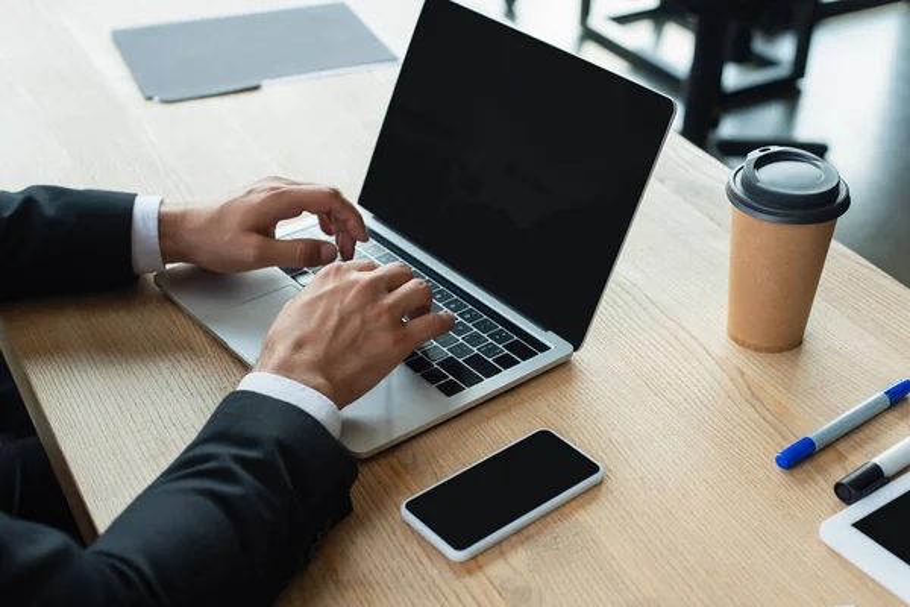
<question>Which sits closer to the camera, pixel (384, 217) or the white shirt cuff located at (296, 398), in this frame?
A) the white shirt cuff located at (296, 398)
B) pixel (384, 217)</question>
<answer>A</answer>
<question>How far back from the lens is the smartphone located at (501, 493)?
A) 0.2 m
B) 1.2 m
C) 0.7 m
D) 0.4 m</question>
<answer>B</answer>
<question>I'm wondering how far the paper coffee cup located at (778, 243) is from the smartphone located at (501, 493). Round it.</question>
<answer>0.3 m.</answer>
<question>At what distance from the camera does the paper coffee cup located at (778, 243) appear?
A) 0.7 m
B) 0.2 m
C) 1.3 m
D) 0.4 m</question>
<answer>C</answer>
